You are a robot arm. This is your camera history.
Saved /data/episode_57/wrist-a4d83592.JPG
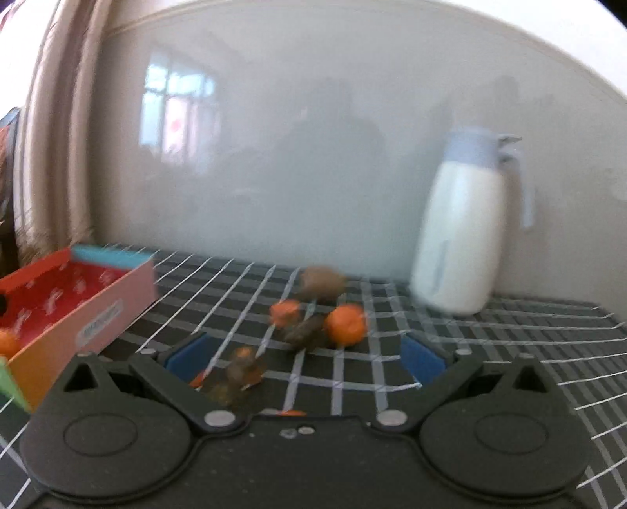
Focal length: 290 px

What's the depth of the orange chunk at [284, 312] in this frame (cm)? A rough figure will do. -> 32cm
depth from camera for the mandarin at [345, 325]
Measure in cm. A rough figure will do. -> 29cm
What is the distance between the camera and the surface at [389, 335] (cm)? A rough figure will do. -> 33cm
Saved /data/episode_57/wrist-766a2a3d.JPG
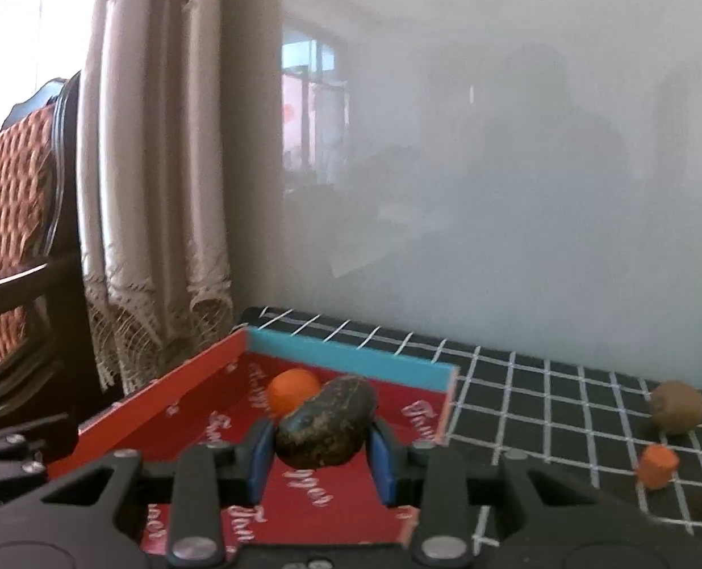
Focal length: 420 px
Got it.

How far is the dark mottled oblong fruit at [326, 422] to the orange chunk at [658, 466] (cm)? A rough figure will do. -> 26cm
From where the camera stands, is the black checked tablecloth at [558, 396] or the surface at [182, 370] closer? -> The surface at [182, 370]
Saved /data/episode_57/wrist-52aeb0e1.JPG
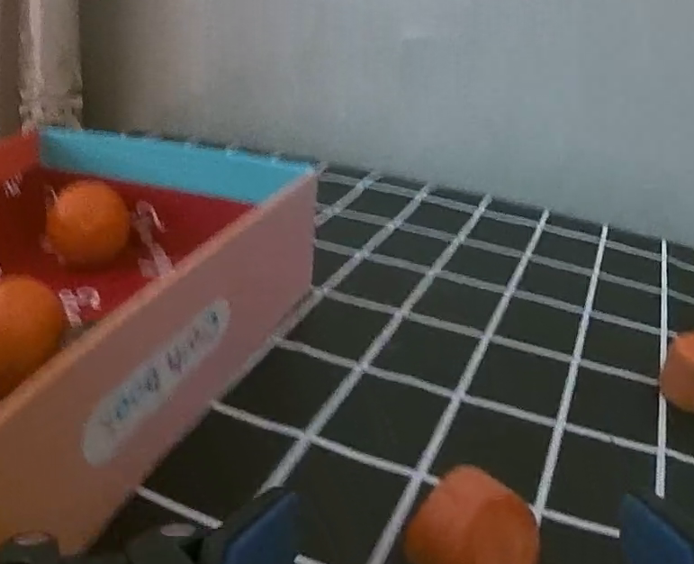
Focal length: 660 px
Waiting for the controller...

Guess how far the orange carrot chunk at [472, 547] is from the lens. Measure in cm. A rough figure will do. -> 15cm
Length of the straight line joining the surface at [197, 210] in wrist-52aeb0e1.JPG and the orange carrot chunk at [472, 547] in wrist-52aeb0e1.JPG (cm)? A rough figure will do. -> 21cm
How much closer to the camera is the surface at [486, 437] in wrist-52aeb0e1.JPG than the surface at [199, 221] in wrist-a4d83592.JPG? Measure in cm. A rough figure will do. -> 31cm
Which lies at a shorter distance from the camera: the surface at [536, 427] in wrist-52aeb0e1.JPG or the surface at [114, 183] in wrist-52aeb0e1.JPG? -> The surface at [536, 427] in wrist-52aeb0e1.JPG
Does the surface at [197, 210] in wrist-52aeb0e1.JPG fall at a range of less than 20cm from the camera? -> No
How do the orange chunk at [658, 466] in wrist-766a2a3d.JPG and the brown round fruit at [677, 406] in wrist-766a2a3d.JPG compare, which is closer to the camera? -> The orange chunk
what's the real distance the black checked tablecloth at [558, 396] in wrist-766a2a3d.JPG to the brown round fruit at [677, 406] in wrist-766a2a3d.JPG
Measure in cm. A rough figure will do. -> 12cm
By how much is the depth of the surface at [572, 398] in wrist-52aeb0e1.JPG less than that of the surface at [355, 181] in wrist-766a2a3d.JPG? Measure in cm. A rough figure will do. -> 26cm
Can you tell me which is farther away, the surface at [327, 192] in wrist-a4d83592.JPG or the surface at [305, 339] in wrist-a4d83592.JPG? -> The surface at [327, 192] in wrist-a4d83592.JPG
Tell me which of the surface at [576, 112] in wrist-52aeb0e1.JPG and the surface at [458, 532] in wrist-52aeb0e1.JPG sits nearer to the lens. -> The surface at [458, 532] in wrist-52aeb0e1.JPG
